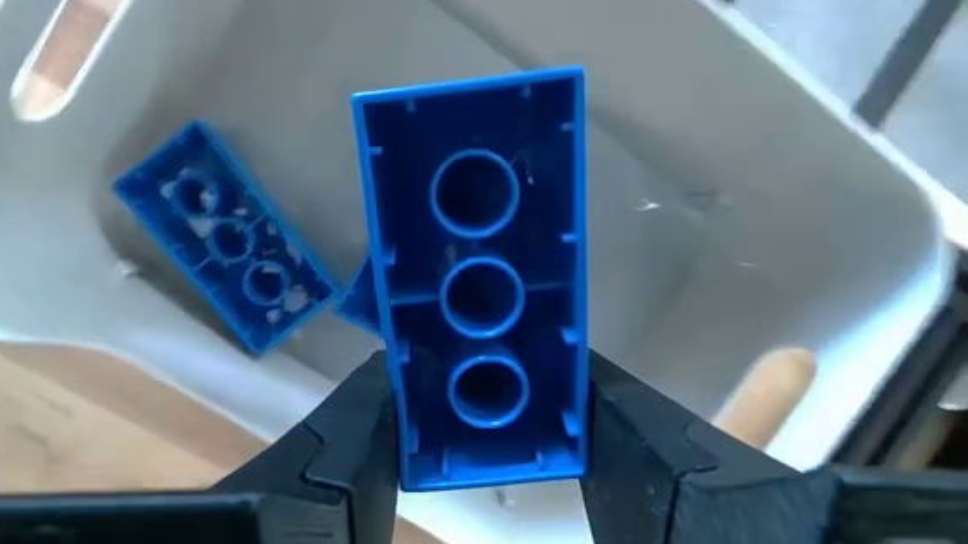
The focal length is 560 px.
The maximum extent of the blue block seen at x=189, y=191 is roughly 6.4 centimetres.
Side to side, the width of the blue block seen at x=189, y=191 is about 3.2 centimetres.
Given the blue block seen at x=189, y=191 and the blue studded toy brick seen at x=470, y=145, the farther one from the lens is the blue block.
